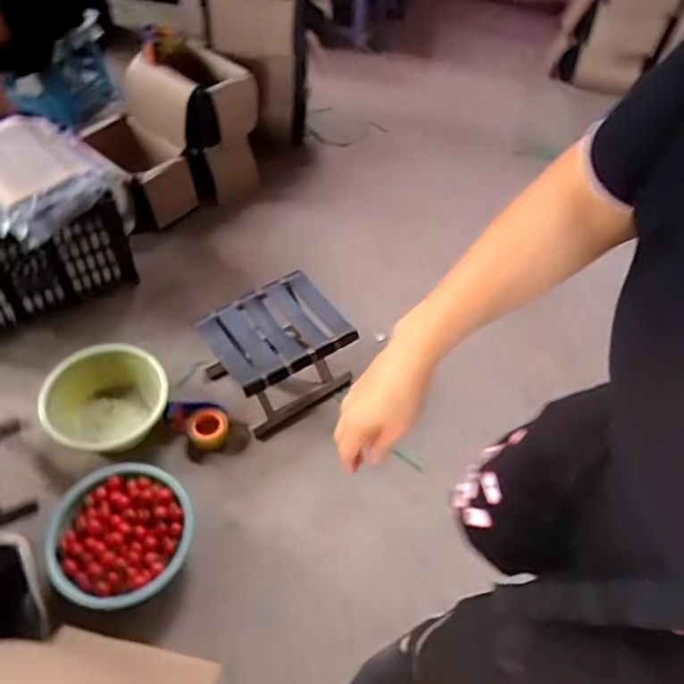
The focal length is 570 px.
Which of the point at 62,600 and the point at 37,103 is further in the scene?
the point at 37,103

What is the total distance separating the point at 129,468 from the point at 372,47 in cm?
209.4

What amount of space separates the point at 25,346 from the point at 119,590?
0.69 meters

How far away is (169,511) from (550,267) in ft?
2.97

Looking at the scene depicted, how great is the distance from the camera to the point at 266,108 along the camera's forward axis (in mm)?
1867

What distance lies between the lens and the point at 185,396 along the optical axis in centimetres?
139.7

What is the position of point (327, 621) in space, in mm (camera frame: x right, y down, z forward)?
(-28, 529, 1083)

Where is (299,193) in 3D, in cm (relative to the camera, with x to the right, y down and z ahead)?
(-13.9, -48.6, 186.4)

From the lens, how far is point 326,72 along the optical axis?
6.916ft

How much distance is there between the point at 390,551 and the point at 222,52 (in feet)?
4.83

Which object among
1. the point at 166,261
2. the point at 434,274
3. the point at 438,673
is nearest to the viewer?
the point at 438,673

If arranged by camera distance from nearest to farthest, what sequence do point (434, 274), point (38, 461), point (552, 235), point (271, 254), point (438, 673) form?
point (552, 235), point (438, 673), point (38, 461), point (271, 254), point (434, 274)

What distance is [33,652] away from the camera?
0.72m

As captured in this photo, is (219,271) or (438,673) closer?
(438,673)

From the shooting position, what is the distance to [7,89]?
1.82m

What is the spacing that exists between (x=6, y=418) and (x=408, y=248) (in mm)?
1332

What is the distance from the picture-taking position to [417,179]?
214.1 cm

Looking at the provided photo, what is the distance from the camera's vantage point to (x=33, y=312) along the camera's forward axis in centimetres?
143.3

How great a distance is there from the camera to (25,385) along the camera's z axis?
1.38 metres

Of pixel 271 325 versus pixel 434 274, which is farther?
pixel 434 274

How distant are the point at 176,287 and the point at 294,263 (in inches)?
14.94

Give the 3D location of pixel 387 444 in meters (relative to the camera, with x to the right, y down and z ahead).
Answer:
(0.041, 0.092, 0.514)

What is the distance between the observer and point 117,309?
5.101 ft
